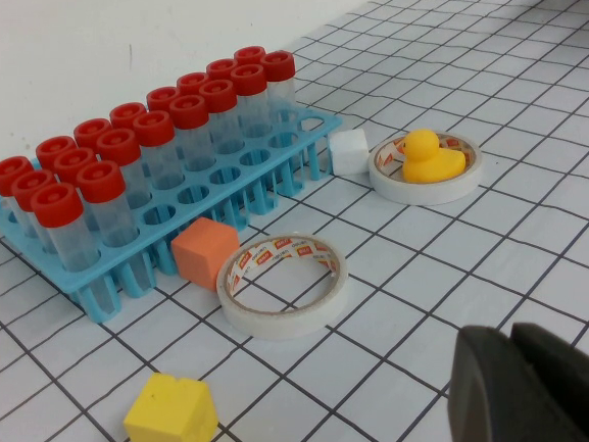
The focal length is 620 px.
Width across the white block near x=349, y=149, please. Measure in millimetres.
32 mm
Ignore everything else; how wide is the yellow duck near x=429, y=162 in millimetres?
47 mm
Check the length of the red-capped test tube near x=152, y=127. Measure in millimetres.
60 mm
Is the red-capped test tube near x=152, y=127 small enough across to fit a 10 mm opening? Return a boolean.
false
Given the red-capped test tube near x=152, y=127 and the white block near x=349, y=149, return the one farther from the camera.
the white block
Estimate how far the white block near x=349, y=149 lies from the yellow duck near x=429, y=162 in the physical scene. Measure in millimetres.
72 mm
